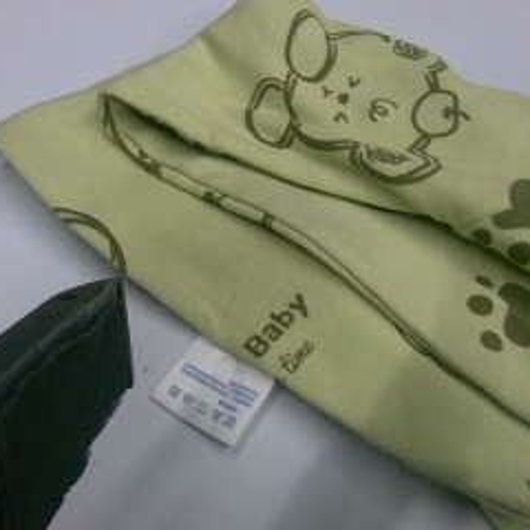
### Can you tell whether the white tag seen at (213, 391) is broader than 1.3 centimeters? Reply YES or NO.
YES

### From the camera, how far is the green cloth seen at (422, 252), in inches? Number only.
6.0

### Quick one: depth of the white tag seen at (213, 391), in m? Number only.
0.124

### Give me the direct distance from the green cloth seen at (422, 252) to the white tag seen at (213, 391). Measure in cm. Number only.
7.6

